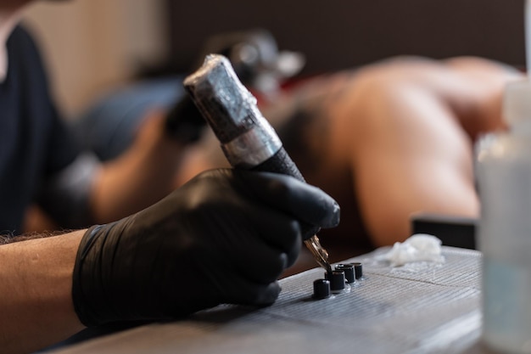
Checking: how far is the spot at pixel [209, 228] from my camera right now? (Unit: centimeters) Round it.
Roughly 60 cm.
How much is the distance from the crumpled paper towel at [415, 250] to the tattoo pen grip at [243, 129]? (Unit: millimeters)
Roughly 173 mm.
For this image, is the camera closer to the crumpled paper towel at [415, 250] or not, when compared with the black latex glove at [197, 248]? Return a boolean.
False
